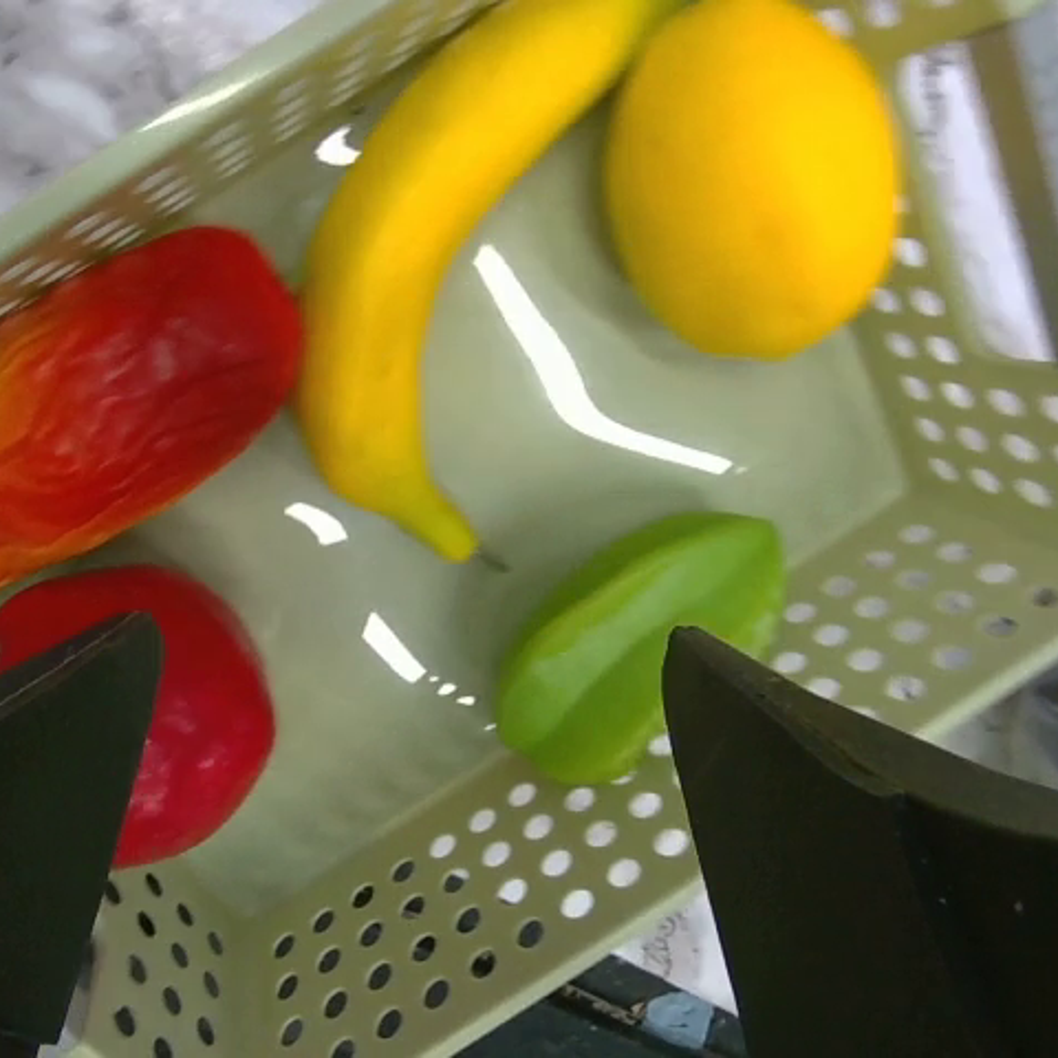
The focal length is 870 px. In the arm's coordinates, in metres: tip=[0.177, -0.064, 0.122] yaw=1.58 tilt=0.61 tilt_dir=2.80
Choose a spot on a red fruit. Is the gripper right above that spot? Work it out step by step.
Red fruit: pixel (60, 430)
Spot straight below the gripper: (333, 497)
Offset right in the image ~ -0.062 m
Offset up in the image ~ 0.031 m
Image right, in the arm's axes = (cos(yaw), sin(yaw)) = (cos(1.58), sin(1.58)) = (-0.009, 1.000)
Image up, in the arm's axes = (-sin(yaw), cos(yaw)) = (-1.000, -0.009)
Move = offset right * image right + offset up * image up = -0.062 * (-0.009, 1.000) + 0.031 * (-1.000, -0.009) = (-0.030, -0.062) m
New position = tip + move = (0.177, -0.064) + (-0.030, -0.062) = (0.147, -0.126) m
Length of the move = sqrt((-0.030)**2 + (-0.062)**2) = 0.069 m
Lined up (within 0.02 m)? 0.069 >= 0.02, so no
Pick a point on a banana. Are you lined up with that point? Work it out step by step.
Banana: pixel (519, 76)
Spot straight below the gripper: (333, 497)
Offset right in the image ~ 0.041 m
Offset up in the image ~ 0.104 m
Image right, in the arm's axes = (cos(yaw), sin(yaw)) = (cos(1.58), sin(1.58)) = (-0.009, 1.000)
Image up, in the arm's axes = (-sin(yaw), cos(yaw)) = (-1.000, -0.009)
Move = offset right * image right + offset up * image up = 0.041 * (-0.009, 1.000) + 0.104 * (-1.000, -0.009) = (-0.104, 0.040) m
New position = tip + move = (0.177, -0.064) + (-0.104, 0.040) = (0.073, -0.024) m
Length of the move = sqrt((-0.104)**2 + 0.040**2) = 0.111 m
Lined up (within 0.02 m)? 0.111 >= 0.02, so no
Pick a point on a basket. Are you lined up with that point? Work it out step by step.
Basket: pixel (402, 887)
Spot straight below the gripper: (333, 497)
Offset right in the image ~ 0.013 m
Offset up in the image ~ -0.119 m
Image right, in the arm's axes = (cos(yaw), sin(yaw)) = (cos(1.58), sin(1.58)) = (-0.009, 1.000)
Image up, in the arm's axes = (-sin(yaw), cos(yaw)) = (-1.000, -0.009)
Move = offset right * image right + offset up * image up = 0.013 * (-0.009, 1.000) + (-0.119) * (-1.000, -0.009) = (0.119, 0.014) m
New position = tip + move = (0.177, -0.064) + (0.119, 0.014) = (0.296, -0.050) m
Length of the move = sqrt(0.119**2 + 0.014**2) = 0.120 m
Lined up (within 0.02 m)? 0.120 >= 0.02, so no
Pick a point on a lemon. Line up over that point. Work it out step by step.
Lemon: pixel (750, 148)
Spot straight below the gripper: (333, 497)
Offset right in the image ~ 0.087 m
Offset up in the image ~ 0.087 m
Image right, in the arm's axes = (cos(yaw), sin(yaw)) = (cos(1.58), sin(1.58)) = (-0.009, 1.000)
Image up, in the arm's axes = (-sin(yaw), cos(yaw)) = (-1.000, -0.009)
Move = offset right * image right + offset up * image up = 0.087 * (-0.009, 1.000) + 0.087 * (-1.000, -0.009) = (-0.088, 0.086) m
New position = tip + move = (0.177, -0.064) + (-0.088, 0.086) = (0.089, 0.022) m
Length of the move = sqrt((-0.088)**2 + 0.086**2) = 0.123 m
Already lined up (within 0.02 m)? 0.123 >= 0.02, so no
